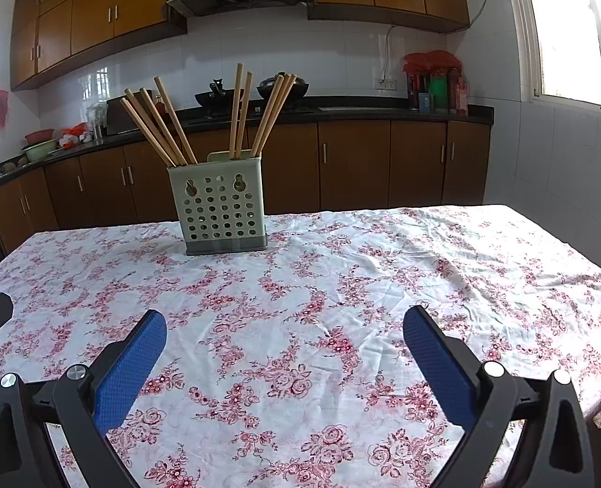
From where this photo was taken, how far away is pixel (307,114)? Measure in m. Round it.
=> 1.39 m
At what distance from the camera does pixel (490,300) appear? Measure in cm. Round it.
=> 29 cm
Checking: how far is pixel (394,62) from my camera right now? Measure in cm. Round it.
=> 174 cm
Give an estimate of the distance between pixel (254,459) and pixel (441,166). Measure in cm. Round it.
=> 177 cm
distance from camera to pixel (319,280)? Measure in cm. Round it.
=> 36 cm
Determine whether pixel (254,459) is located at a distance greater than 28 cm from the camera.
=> no
